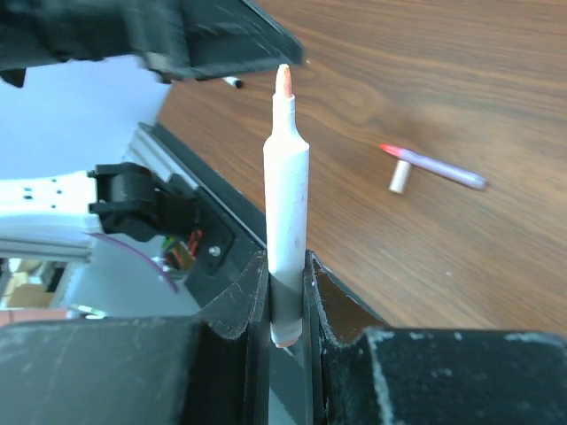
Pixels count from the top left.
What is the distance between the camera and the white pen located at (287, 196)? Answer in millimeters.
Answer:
About 102mm
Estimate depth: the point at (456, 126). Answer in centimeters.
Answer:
About 32cm
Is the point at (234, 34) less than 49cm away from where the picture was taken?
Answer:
Yes
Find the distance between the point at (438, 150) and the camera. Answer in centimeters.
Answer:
About 32cm
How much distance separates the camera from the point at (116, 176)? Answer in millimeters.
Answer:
About 420mm
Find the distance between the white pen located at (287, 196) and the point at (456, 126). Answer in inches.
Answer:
About 11in
